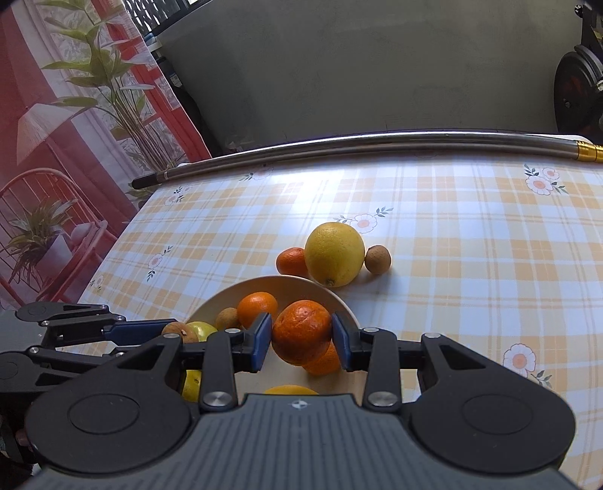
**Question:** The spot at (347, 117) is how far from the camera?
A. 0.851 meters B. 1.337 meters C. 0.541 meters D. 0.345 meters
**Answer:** B. 1.337 meters

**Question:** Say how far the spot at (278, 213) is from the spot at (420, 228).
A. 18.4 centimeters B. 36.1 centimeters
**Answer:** A. 18.4 centimeters

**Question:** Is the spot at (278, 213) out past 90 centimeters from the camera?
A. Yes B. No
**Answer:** B. No

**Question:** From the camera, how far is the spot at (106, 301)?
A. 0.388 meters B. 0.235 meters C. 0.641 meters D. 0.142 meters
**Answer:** A. 0.388 meters

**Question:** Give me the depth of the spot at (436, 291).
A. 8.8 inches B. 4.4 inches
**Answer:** A. 8.8 inches

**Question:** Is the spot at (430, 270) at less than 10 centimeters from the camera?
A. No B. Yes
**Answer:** A. No

